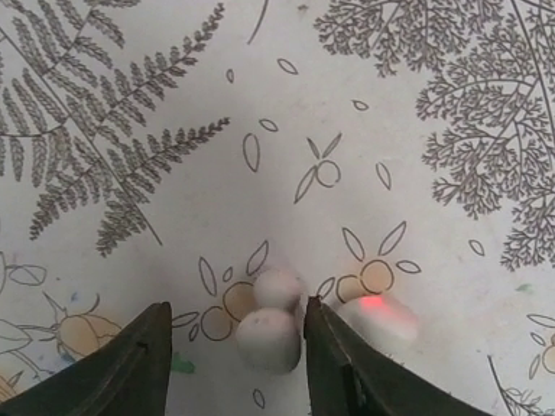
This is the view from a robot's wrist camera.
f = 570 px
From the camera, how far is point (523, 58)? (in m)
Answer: approx. 0.153 metres
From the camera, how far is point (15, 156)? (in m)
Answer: approx. 0.146 metres
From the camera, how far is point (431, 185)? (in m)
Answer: approx. 0.155 metres
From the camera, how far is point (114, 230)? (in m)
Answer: approx. 0.150 metres
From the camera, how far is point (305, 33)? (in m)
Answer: approx. 0.148 metres
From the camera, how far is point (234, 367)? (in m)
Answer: approx. 0.157 metres
